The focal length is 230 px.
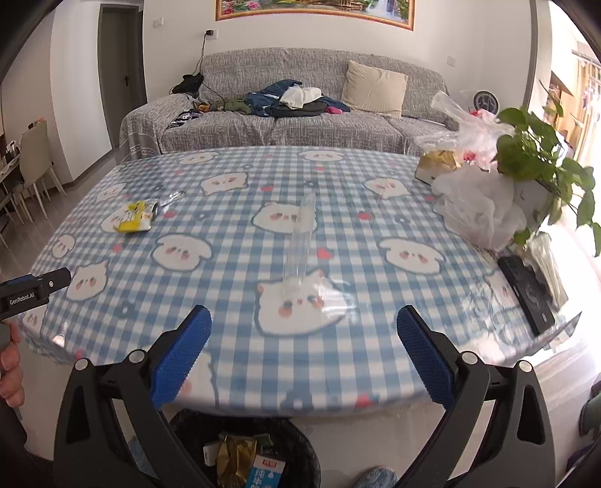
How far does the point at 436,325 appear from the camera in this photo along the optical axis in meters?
0.233

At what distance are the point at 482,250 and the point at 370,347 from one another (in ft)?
0.961

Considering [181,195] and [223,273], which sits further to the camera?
[181,195]

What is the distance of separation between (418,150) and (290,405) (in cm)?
124.0

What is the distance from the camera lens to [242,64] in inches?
48.48

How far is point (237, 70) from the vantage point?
1.247 m

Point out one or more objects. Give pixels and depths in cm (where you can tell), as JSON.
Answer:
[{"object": "black-lined trash bin", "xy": [240, 454]}, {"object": "clear plastic wrapper", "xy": [301, 240]}, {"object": "grey sofa", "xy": [307, 132], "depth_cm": 101.5}, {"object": "blue milk carton", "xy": [265, 473]}, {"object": "black remote", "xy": [527, 292]}, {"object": "potted plant", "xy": [537, 161]}]

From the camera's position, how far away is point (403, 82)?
1.242 meters

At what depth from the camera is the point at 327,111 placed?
1168 mm

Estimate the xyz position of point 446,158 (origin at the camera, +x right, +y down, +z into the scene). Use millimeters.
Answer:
(332, -203, 448)

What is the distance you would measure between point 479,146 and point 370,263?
1.520 feet

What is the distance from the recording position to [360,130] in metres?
1.015

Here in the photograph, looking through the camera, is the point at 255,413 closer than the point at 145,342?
Yes

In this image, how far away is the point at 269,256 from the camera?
304mm

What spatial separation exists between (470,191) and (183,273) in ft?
1.724

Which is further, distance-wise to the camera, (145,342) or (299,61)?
(299,61)

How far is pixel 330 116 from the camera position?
110.4 centimetres

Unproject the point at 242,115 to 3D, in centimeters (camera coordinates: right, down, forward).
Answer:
(-34.7, -70.2, 108.3)
